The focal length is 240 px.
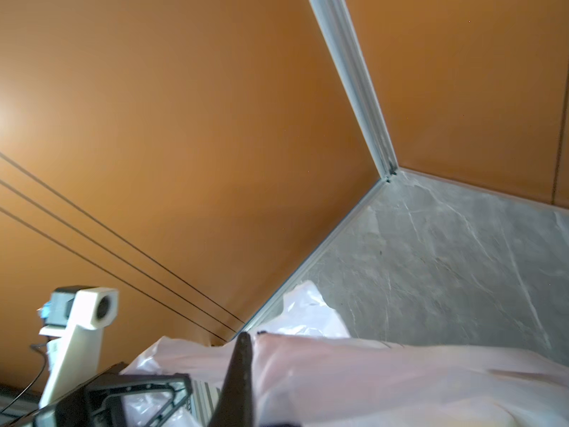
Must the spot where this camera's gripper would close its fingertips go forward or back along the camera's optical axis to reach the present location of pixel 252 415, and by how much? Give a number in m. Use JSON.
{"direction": "back", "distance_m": 0.033}

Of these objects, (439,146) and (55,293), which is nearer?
(55,293)

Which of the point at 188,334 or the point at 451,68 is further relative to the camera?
the point at 188,334

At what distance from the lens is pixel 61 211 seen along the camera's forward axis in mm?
393

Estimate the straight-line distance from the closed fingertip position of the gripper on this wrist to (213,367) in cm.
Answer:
16.8

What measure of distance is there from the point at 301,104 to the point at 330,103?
84mm

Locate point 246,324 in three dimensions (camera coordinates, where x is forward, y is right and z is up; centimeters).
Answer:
(71.9, -11.8, -31.1)

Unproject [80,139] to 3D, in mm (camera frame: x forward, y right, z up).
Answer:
(374, -353, 120)

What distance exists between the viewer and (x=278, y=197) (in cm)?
62.5

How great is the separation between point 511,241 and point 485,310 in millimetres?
137

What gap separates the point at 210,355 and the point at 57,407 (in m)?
0.118

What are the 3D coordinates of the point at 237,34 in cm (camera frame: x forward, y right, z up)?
(44.8, -9.3, 32.3)

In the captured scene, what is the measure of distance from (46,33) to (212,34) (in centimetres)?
25.4

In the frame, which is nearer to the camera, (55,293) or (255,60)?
(55,293)

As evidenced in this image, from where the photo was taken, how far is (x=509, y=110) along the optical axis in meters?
0.447

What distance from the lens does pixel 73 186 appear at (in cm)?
39.1

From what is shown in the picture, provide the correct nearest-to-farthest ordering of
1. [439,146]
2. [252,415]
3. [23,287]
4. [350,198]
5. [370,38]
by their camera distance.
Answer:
[252,415]
[23,287]
[370,38]
[439,146]
[350,198]

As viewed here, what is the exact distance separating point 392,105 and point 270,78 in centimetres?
31.2

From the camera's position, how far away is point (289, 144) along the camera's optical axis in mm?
590

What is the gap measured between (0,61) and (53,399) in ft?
1.417

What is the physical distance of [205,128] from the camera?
1.558 feet

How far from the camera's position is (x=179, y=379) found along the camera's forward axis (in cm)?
20.5

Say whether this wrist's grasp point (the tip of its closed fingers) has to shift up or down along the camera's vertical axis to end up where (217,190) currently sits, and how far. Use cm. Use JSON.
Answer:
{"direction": "up", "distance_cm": 9.9}

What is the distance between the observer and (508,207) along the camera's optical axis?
0.529 meters

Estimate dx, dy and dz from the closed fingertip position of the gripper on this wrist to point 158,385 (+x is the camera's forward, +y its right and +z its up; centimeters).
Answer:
(10.2, -9.9, -8.9)

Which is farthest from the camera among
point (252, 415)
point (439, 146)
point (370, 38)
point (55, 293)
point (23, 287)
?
point (439, 146)

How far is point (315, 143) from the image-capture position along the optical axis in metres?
0.627
